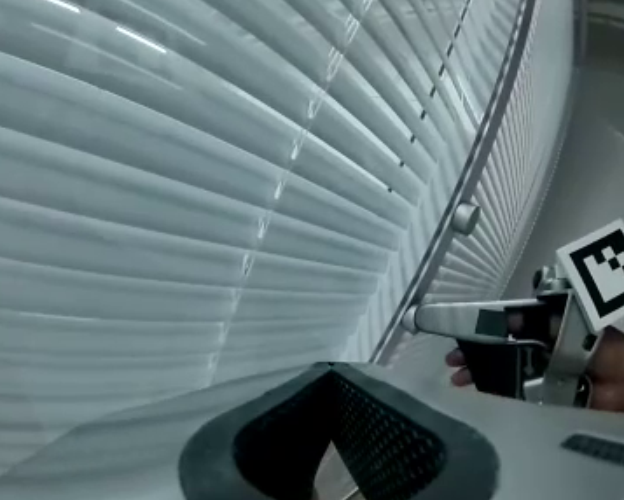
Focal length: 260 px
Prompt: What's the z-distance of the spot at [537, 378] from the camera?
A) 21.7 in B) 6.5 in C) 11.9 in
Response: B

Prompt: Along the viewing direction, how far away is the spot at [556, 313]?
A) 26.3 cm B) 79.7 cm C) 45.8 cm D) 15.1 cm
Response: D

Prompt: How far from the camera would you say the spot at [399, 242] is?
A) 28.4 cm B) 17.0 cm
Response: A

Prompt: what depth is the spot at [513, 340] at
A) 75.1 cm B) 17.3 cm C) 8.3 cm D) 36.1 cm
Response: B

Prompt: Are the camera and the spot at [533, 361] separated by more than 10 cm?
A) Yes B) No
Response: A

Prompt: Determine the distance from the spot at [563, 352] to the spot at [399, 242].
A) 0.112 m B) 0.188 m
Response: B

